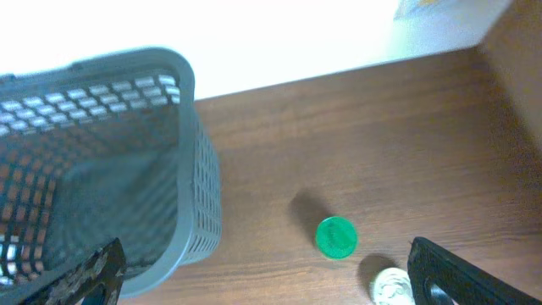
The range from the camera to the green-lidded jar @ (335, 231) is 17.3 in.
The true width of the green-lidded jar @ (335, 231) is 2.5 in.
